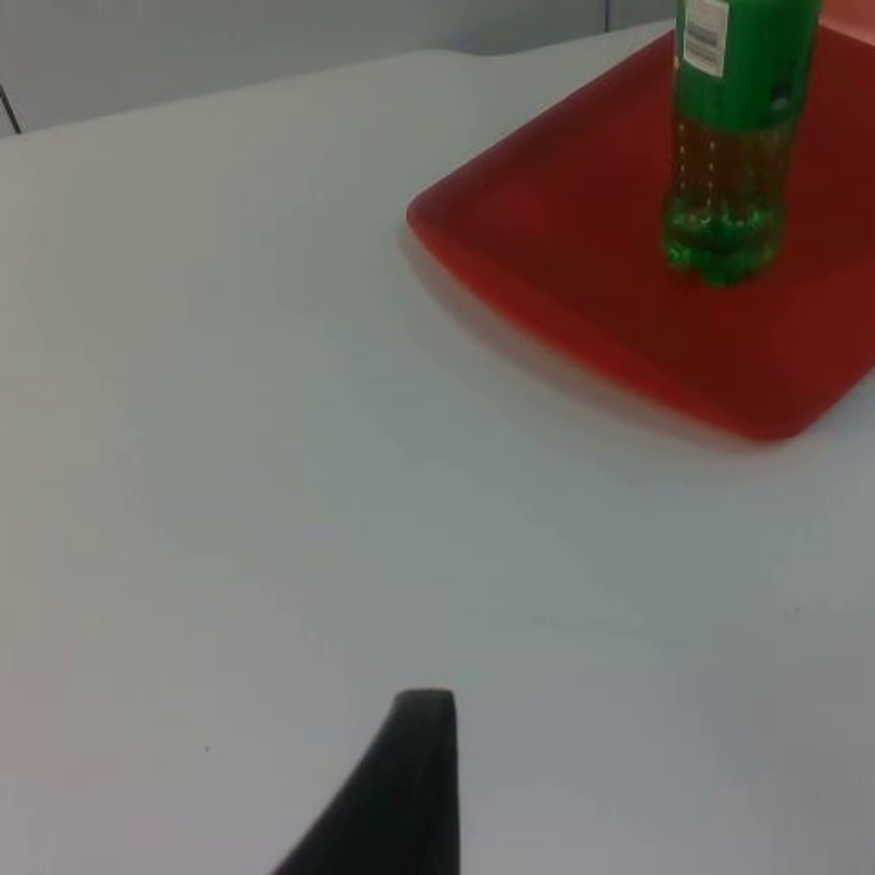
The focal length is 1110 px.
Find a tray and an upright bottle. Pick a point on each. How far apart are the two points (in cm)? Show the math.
Tray: at (589, 292), depth: about 58.4 cm
Upright bottle: at (731, 164), depth: about 52.7 cm
Offset across the image: about 8.0 cm
Depth offset = 58.4 - 52.7 = 5.7 cm
Total distance = sqrt(offset across the image^2 + depth offset^2) = sqrt(8.0^2 + 5.7^2) = 9.8 cm
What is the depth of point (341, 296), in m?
0.596
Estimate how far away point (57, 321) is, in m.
0.593
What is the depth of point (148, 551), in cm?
49.2
